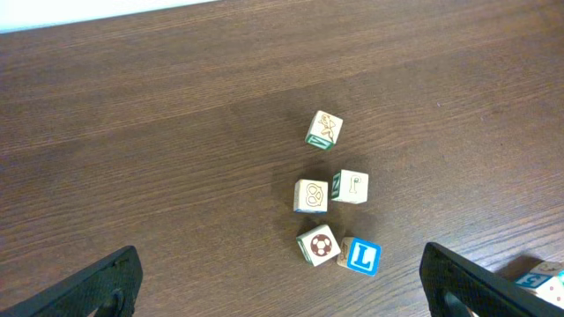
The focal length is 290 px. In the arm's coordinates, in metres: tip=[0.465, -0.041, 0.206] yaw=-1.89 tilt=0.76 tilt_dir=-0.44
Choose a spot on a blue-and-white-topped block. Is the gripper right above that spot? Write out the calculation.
Blue-and-white-topped block: at (359, 256)
Where the gripper would land: (257, 250)
Offset right in the image ≈ 0.099 m
Offset up in the image ≈ -0.005 m
Image right, in the arm's axes = (cos(yaw), sin(yaw)) = (cos(-1.89), sin(-1.89)) = (-0.314, -0.949)
Image up, in the arm's axes = (-sin(yaw), cos(yaw)) = (0.949, -0.314)
Move = offset right * image right + offset up * image up = 0.099 * (-0.314, -0.949) + (-0.005) * (0.949, -0.314) = (-0.036, -0.092) m
Goal = tip + move = (0.465, -0.041) + (-0.036, -0.092) = (0.429, -0.133) m
Length of the move = sqrt((-0.036)^2 + (-0.092)^2) = 0.099 m
Lined up (within 0.02 m)? 0.099 >= 0.02, so no
